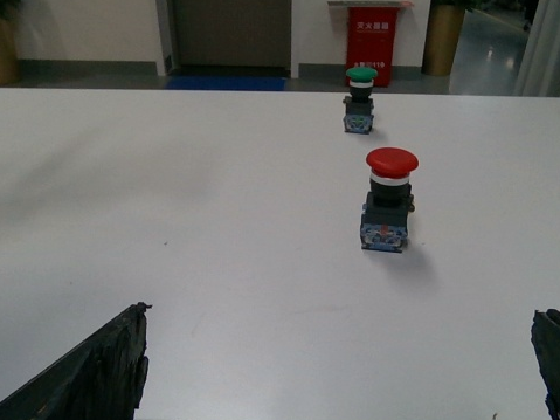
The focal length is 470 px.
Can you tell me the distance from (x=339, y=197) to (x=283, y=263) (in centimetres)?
11.7

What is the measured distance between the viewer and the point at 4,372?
0.895 feet

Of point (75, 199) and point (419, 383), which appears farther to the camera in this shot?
point (75, 199)

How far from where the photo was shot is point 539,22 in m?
1.21

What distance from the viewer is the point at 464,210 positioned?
0.42 meters

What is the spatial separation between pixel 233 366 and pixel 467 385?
13.4 centimetres

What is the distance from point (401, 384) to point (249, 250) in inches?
6.37

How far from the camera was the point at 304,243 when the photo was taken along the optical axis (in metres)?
0.38

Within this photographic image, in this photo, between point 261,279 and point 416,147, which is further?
point 416,147

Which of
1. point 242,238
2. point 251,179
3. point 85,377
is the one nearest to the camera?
point 85,377

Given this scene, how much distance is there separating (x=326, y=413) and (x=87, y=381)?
0.19m

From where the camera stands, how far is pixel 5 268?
1.175ft

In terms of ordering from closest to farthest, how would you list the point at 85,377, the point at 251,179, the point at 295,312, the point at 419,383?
the point at 85,377, the point at 419,383, the point at 295,312, the point at 251,179

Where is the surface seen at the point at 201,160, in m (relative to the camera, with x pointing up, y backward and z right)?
(0.054, -0.520, -0.086)

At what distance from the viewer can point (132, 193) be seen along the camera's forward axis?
1.503ft

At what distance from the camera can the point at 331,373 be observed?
266 millimetres

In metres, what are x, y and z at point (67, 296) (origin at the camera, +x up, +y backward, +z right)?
(-0.061, -0.331, -0.150)

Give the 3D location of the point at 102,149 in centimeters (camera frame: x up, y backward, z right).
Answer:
(7.1, -55.1, -20.8)

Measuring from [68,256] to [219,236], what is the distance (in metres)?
0.12

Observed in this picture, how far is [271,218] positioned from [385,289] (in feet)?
0.42

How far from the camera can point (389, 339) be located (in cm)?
28.8

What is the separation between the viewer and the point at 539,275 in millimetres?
340
